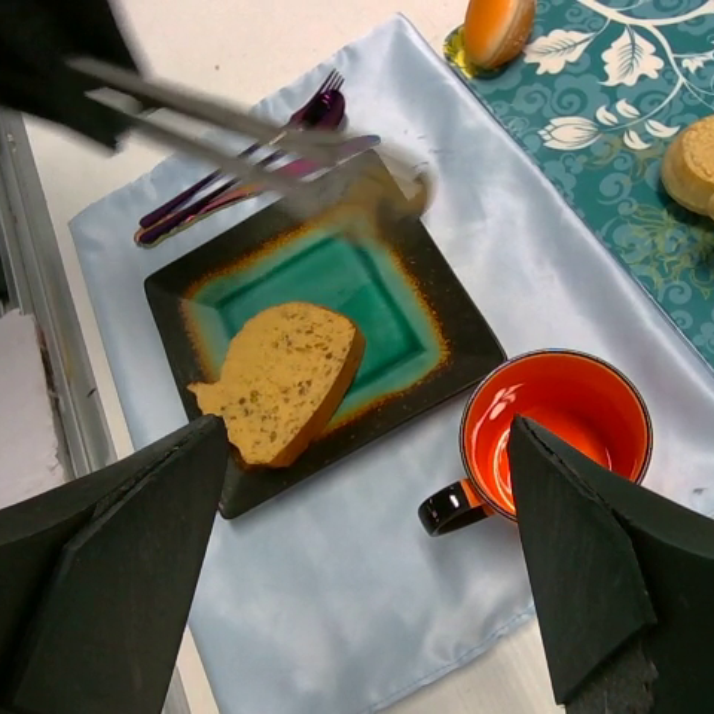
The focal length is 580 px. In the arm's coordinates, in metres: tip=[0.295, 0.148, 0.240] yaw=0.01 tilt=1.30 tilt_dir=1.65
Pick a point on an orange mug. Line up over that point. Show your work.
Orange mug: at (567, 390)
Going straight down, the gripper lands at: (449, 521)
Error right in the image ≈ 0.065 m
Error up in the image ≈ 0.068 m
Image right, in the arm's axes = (cos(yaw), sin(yaw)) = (cos(0.01), sin(0.01)) = (1.000, 0.010)
Image up, in the arm's axes = (-sin(yaw), cos(yaw)) = (-0.010, 1.000)
Move = error right × image right + error up × image up = 0.065 × (1.000, 0.010) + 0.068 × (-0.010, 1.000) = (0.064, 0.069) m
Goal = tip + move = (0.295, 0.148) + (0.064, 0.069) = (0.359, 0.217) m
Distance to move = √(0.064² + 0.069²) = 0.094 m
Lined up to begin with (within 0.02 m)? 0.094 ≥ 0.02, so no
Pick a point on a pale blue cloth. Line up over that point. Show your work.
Pale blue cloth: at (329, 609)
Going straight down, the gripper lands at: (449, 521)
Error right in the image ≈ -0.084 m
Error up in the image ≈ -0.040 m
Image right, in the arm's axes = (cos(yaw), sin(yaw)) = (cos(0.01), sin(0.01)) = (1.000, 0.010)
Image up, in the arm's axes = (-sin(yaw), cos(yaw)) = (-0.010, 1.000)
Move = error right × image right + error up × image up = -0.084 × (1.000, 0.010) + (-0.040) × (-0.010, 1.000) = (-0.084, -0.041) m
Goal = tip + move = (0.295, 0.148) + (-0.084, -0.041) = (0.211, 0.107) m
Distance to move = √((-0.084)² + (-0.041)²) = 0.093 m
Lined up to begin with (within 0.02 m)? 0.093 ≥ 0.02, so no
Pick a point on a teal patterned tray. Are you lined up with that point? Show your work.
Teal patterned tray: at (607, 81)
Going straight down, the gripper lands at: (449, 521)
Error right in the image ≈ 0.124 m
Error up in the image ≈ 0.331 m
Image right, in the arm's axes = (cos(yaw), sin(yaw)) = (cos(0.01), sin(0.01)) = (1.000, 0.010)
Image up, in the arm's axes = (-sin(yaw), cos(yaw)) = (-0.010, 1.000)
Move = error right × image right + error up × image up = 0.124 × (1.000, 0.010) + 0.331 × (-0.010, 1.000) = (0.121, 0.332) m
Goal = tip + move = (0.295, 0.148) + (0.121, 0.332) = (0.416, 0.480) m
Distance to move = √(0.121² + 0.332²) = 0.353 m
Lined up (within 0.02 m)? 0.353 ≥ 0.02, so no
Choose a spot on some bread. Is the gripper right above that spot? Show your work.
Bread: at (293, 357)
Going straight down, the gripper lands at: (449, 521)
Error right in the image ≈ -0.104 m
Error up in the image ≈ 0.113 m
Image right, in the arm's axes = (cos(yaw), sin(yaw)) = (cos(0.01), sin(0.01)) = (1.000, 0.010)
Image up, in the arm's axes = (-sin(yaw), cos(yaw)) = (-0.010, 1.000)
Move = error right × image right + error up × image up = -0.104 × (1.000, 0.010) + 0.113 × (-0.010, 1.000) = (-0.105, 0.112) m
Goal = tip + move = (0.295, 0.148) + (-0.105, 0.112) = (0.190, 0.260) m
Distance to move = √((-0.105)² + 0.112²) = 0.154 m
Lined up (within 0.02 m)? 0.154 ≥ 0.02, so no
